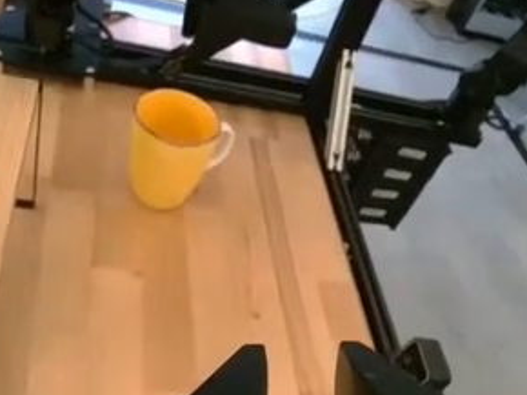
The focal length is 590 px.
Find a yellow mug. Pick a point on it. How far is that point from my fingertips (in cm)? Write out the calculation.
Where the fingertips would meet: at (301, 370), depth ≈ 11.0 cm
Yellow mug: at (182, 139), depth ≈ 63.5 cm
Forward = object depth − fingertip depth = 63.5 − 11.0 = 52.5 cm
Right of the fingertips ≈ -7.9 cm
Down from the fingertips ≈ -15.6 cm
Straight-line distance = √(forward² + right² + down²) = √(52.5² + (-7.9)² + (-15.6)²) = 55.3 cm
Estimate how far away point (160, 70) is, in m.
0.790
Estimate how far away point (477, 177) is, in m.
2.545
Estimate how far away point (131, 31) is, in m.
0.836
